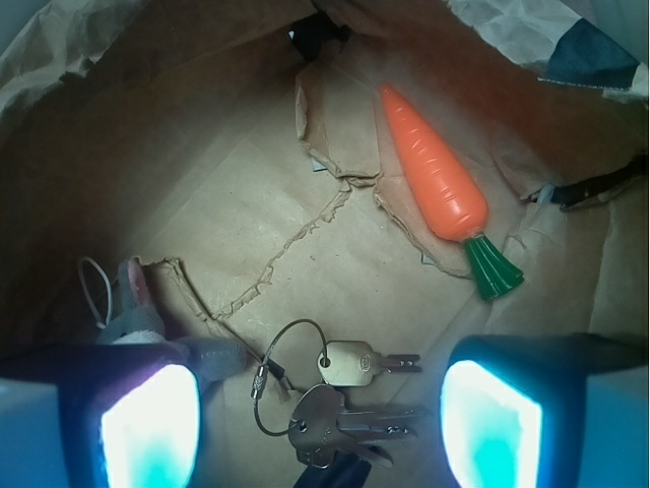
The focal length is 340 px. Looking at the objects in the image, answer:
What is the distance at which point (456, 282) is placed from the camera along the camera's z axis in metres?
0.171

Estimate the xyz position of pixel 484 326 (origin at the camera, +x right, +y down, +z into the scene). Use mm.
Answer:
(86, 38, 160)

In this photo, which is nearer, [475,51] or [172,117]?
[475,51]

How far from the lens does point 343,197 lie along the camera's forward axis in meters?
0.182

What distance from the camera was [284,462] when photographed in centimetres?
15.9

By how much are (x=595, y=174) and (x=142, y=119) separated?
204mm

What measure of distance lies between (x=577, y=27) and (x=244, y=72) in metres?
0.156

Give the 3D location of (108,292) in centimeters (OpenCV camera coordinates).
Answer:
(-10.4, 2.3, 17.0)

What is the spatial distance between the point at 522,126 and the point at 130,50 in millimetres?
174

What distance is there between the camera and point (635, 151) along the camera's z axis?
0.098 meters

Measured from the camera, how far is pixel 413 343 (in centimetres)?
16.7

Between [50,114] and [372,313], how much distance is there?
0.166 meters

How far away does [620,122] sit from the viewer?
0.316 ft

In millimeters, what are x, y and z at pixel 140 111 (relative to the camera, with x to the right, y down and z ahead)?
(-84, -68, 162)

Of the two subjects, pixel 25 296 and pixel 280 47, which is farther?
pixel 280 47

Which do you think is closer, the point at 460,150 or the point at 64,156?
the point at 64,156

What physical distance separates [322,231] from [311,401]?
84mm

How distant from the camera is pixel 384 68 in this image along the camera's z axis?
0.181 m

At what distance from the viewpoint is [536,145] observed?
0.481 feet

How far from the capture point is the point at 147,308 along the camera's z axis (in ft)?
0.500

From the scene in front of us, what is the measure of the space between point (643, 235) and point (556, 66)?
0.064 metres
